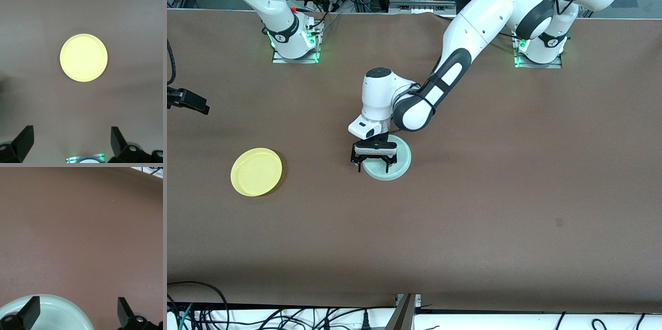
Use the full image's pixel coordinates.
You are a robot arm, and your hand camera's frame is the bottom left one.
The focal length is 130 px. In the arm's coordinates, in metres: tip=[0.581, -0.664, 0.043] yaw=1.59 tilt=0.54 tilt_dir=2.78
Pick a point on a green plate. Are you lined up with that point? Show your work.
Green plate: pixel (55, 316)
Going straight down, the gripper lands at: (73, 301)
Offset right in the picture ≈ -0.027 m
Offset up in the picture ≈ -0.020 m
Picture right, in the arm's axes = (cos(yaw), sin(yaw)) = (cos(1.59), sin(1.59)) = (-0.019, 1.000)
Picture up, in the arm's axes = (-sin(yaw), cos(yaw)) = (-1.000, -0.019)
Move = offset right × picture right + offset up × picture up = -0.027 × (-0.019, 1.000) + (-0.020) × (-1.000, -0.019) = (0.021, -0.027) m
Goal = tip + move = (0.581, -0.664) + (0.021, -0.027) = (0.602, -0.691) m
Distance to move = √(0.021² + (-0.027)²) = 0.034 m
Lined up (within 0.02 m)? 0.034 ≥ 0.02, so no
